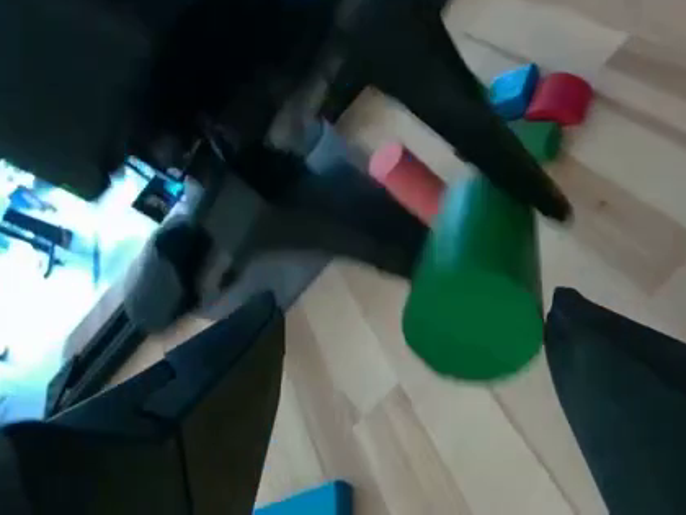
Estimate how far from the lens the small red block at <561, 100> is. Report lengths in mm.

339 millimeters

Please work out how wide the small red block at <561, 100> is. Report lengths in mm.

34 millimeters

